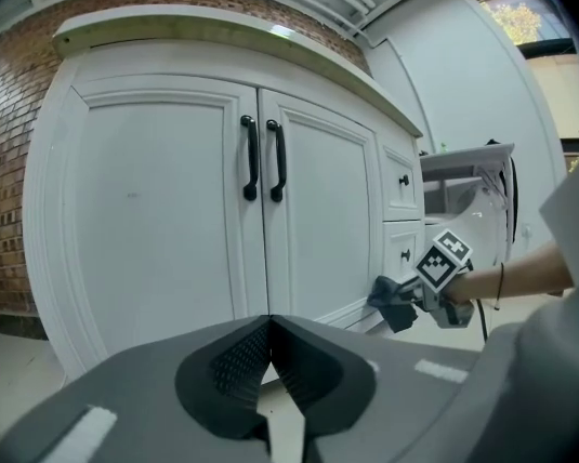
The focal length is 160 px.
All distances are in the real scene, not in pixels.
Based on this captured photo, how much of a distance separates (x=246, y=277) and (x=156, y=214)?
0.133 metres

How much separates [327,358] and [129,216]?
0.720 feet

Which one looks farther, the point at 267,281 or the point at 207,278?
the point at 267,281

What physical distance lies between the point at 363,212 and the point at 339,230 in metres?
0.082

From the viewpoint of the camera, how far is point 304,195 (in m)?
0.249

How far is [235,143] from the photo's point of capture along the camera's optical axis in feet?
0.639

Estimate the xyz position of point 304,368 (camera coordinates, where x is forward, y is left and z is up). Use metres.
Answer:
(0.070, -0.009, -0.072)

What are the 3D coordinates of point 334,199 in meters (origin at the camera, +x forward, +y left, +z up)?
(0.282, -0.080, 0.056)

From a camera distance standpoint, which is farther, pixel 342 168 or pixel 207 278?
pixel 342 168

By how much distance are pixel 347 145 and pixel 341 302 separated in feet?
1.020

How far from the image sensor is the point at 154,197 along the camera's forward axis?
148 millimetres

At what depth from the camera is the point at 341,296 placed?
0.294m

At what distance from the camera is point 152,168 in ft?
0.477

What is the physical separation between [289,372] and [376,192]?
376 mm

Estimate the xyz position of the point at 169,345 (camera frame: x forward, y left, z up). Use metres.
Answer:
(0.054, 0.055, -0.052)

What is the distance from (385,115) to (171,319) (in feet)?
2.184

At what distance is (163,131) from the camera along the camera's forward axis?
0.150 metres

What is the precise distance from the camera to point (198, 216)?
175 millimetres

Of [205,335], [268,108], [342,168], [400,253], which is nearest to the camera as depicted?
[205,335]

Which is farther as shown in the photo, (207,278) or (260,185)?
(260,185)

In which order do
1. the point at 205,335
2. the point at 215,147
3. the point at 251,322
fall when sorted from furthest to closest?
the point at 215,147 → the point at 251,322 → the point at 205,335

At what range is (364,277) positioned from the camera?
1.083 ft

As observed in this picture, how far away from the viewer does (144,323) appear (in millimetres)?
135
